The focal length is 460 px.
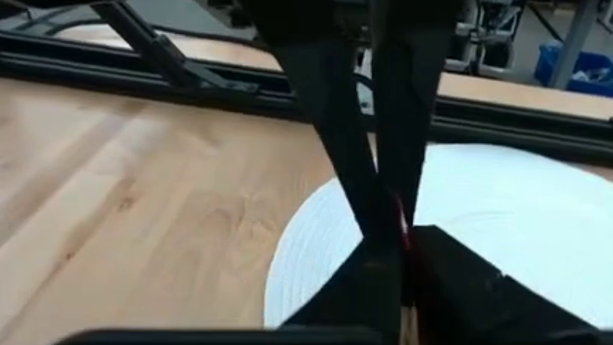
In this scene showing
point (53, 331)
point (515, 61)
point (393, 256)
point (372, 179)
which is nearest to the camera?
point (393, 256)

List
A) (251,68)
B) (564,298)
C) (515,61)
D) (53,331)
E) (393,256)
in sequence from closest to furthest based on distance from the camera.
(393,256) < (53,331) < (564,298) < (251,68) < (515,61)

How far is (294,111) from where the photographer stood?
46.5 centimetres

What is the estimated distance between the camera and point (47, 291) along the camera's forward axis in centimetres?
29.1

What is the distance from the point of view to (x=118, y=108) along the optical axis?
473 mm

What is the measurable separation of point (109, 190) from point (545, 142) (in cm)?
39.6

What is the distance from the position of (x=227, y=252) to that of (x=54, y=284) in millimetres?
103

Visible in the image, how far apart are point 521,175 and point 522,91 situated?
0.673ft

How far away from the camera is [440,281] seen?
0.242ft

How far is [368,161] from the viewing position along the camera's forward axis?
0.108 meters

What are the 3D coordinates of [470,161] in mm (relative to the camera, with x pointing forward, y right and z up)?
(420, 156, 11)

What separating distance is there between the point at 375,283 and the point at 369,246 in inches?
0.65

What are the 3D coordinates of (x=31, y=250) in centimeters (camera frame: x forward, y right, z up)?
(31.7, -17.5, -5.0)

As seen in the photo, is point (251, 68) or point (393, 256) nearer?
point (393, 256)

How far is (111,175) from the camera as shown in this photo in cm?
38.5

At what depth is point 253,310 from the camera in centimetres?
28.5

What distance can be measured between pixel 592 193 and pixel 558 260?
108mm

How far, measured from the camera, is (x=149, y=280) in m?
0.301

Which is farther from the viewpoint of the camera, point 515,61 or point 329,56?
point 515,61

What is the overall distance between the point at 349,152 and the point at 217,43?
559mm

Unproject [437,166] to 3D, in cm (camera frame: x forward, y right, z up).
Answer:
(40.9, 12.1, 0.5)

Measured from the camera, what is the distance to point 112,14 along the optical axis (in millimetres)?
440

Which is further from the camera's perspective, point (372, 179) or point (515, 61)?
point (515, 61)
